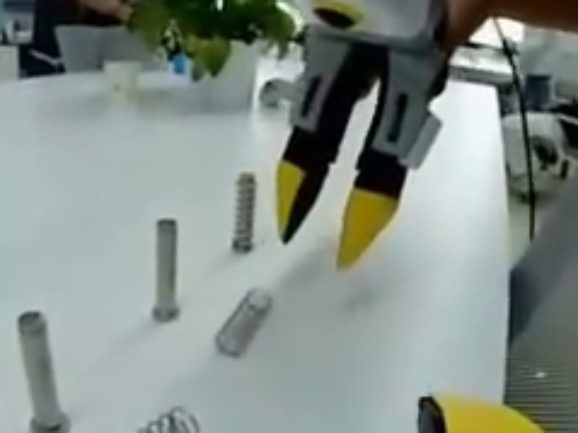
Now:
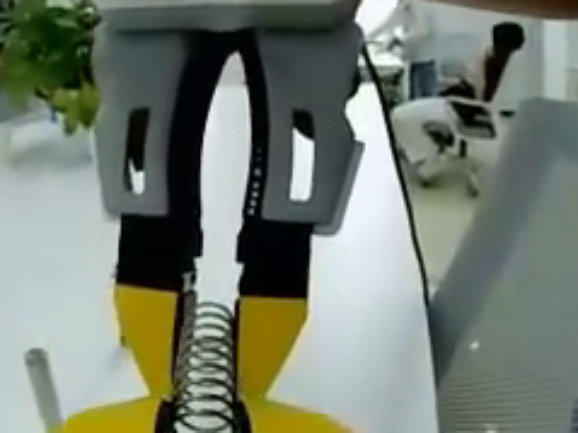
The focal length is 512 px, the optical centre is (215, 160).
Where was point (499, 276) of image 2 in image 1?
[575, 247]
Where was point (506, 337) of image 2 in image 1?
[573, 300]
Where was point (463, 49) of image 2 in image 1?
[577, 70]
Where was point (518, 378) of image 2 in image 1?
out of view
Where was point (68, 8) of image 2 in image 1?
out of view
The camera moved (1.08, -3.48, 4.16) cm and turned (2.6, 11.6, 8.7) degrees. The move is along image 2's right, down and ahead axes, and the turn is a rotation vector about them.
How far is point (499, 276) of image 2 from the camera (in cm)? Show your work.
Same point in image 1: (575, 247)
Lens distortion: too large to triangulate
Estimated depth ≈ 28.7 cm
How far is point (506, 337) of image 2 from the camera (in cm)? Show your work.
Same point in image 1: (573, 300)
Lens distortion: too large to triangulate
Estimated depth ≈ 25.6 cm
